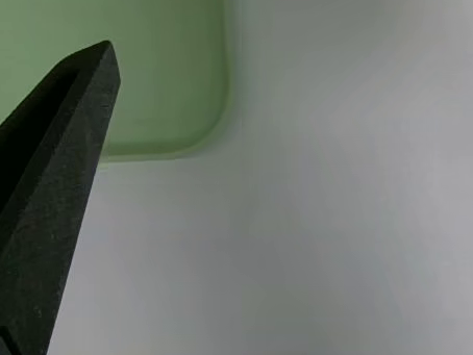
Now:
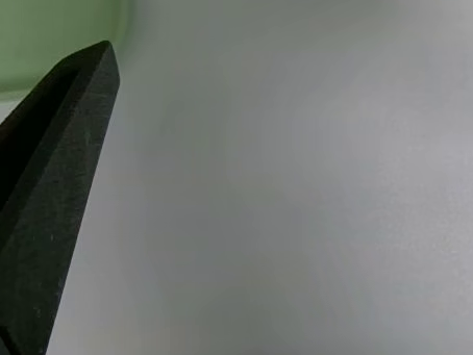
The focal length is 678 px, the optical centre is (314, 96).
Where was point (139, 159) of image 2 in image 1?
[227, 221]
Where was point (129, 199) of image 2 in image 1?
[216, 255]
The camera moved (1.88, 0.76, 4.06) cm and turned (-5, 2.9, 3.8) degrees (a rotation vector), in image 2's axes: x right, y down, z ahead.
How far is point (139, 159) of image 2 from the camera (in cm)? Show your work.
Same point in image 1: (227, 221)
Lens distortion: small
Corrected for the turn = (227, 221) rotated by (5, -2.9, -3.8) degrees = (200, 168)
Parallax in x = 200 − 139 = 61 px
Pixels from centre = 200 − 314 = -114 px
Depth = (focal length × move right − pixels from centre × move ahead) ÷ parallax = (678 × 1.88 − (-114) × 4.06) ÷ 61 = (1274.64 − (-462.84)) ÷ 61 = 1737.48 ÷ 61 = 28.5 cm
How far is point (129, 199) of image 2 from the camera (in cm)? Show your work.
Same point in image 1: (216, 255)
Lens distortion: small
Corrected for the turn = (216, 255) rotated by (5, -2.9, -3.8) degrees = (191, 202)
Parallax in x = 191 − 129 = 62 px
Pixels from centre = 191 − 314 = -123 px
Depth = (focal length × move right − pixels from centre × move ahead) ÷ parallax = (678 × 1.88 − (-123) × 4.06) ÷ 62 = (1274.64 − (-499.38)) ÷ 62 = 1774.02 ÷ 62 = 28.6 cm
